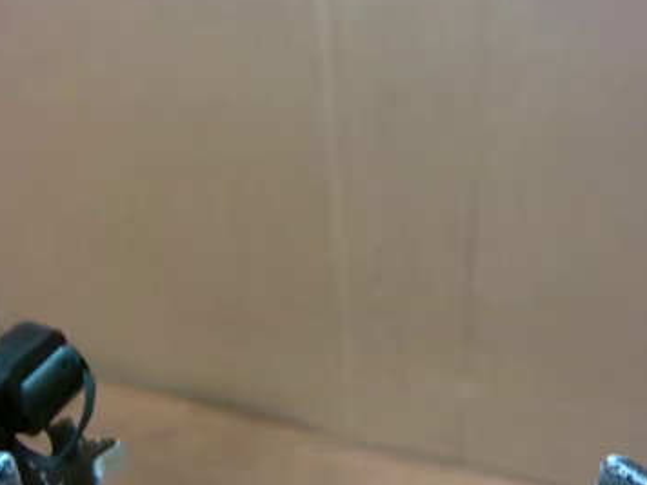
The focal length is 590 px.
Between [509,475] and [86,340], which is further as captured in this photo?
[86,340]

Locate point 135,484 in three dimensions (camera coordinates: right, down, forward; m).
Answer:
(-0.237, 0.304, 0.719)

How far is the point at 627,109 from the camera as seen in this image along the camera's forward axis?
471 millimetres

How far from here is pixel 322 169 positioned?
0.60m

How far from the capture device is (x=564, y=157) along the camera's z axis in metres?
0.51

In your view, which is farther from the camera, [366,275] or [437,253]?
[366,275]

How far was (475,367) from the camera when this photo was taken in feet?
2.07

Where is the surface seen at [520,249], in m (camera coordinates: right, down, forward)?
(0.183, 0.007, 0.556)

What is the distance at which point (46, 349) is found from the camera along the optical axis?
42.5cm

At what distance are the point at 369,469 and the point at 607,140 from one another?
45.7cm

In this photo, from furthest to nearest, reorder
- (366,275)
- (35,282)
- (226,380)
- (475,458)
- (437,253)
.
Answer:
(35,282) → (226,380) → (475,458) → (366,275) → (437,253)

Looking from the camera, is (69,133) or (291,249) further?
(69,133)

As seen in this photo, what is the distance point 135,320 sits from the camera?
83.2 centimetres

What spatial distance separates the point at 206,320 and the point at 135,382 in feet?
0.72

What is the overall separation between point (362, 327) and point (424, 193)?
0.18 m

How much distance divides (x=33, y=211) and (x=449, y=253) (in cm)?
58.9

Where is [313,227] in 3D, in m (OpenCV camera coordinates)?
(-0.011, -0.015, 0.637)

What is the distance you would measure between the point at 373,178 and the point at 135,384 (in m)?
0.54

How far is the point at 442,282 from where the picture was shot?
1.980ft

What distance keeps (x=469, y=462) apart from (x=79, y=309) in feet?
1.96

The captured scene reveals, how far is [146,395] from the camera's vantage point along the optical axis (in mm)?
879

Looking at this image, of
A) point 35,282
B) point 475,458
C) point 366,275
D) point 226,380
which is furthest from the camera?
point 35,282

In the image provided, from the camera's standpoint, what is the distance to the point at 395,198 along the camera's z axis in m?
0.58
